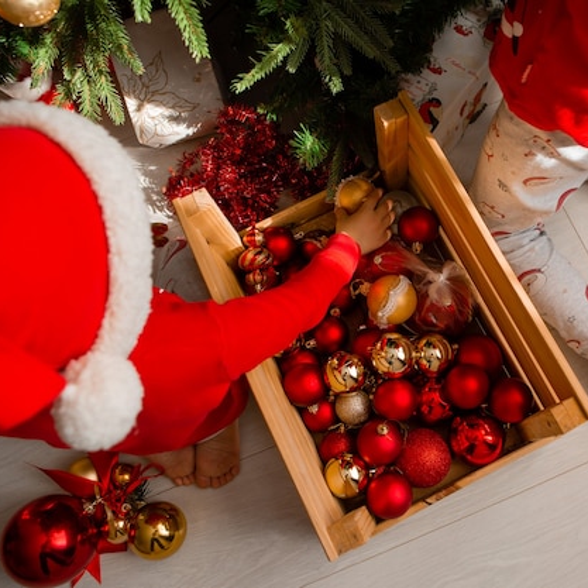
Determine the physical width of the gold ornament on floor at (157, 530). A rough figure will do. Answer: My estimate is 3 in.
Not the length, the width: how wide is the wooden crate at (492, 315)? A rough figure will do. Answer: Best guess: 14 in.
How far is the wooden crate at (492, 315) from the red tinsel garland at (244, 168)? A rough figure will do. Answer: Looks like 15 in.
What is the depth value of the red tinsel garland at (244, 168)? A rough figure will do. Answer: Maybe 46 in.
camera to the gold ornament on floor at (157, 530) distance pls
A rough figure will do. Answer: The gold ornament on floor at (157, 530) sits about 45 in away.
